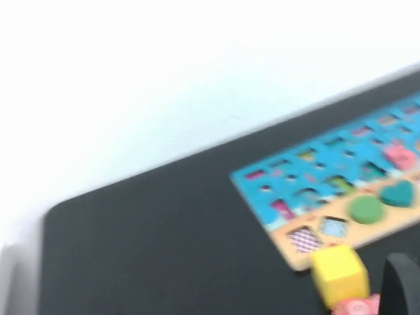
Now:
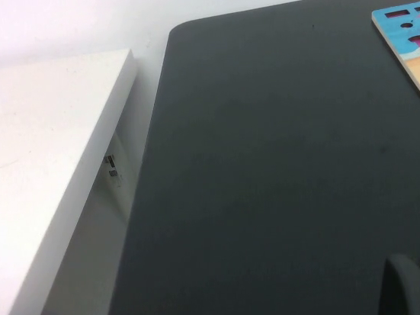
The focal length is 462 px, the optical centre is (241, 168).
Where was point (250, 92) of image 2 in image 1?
[133, 295]
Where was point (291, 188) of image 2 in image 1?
out of view
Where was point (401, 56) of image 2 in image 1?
[266, 226]
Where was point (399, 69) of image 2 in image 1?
[268, 242]
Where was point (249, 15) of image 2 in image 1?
[119, 190]
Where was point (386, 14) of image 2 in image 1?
[244, 176]
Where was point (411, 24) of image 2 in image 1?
[269, 186]
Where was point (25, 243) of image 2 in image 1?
out of view
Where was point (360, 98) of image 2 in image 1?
[240, 284]
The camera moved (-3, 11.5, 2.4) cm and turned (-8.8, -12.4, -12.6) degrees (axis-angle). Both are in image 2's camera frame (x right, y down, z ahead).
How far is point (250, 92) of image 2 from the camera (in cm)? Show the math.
In image 1: (133, 295)
Lens distortion: small
Corrected for the turn = (133, 295) rotated by (8.8, 12.4, 12.6) degrees = (220, 205)
Shift in y = 205 − 92 = 113 px
Pixels from centre = 205 − 168 = 37 px
Depth = (focal length × move down − pixels from centre × move ahead) / shift = (462 × 11.5 − 37 × 2.4) / 113 = (5313 − 88.8) / 113 = 5224.2 / 113 = 46.2 cm
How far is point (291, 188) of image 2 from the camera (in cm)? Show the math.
In image 1: out of view, so can't triangulate
Estimated depth ≈ 34.8 cm
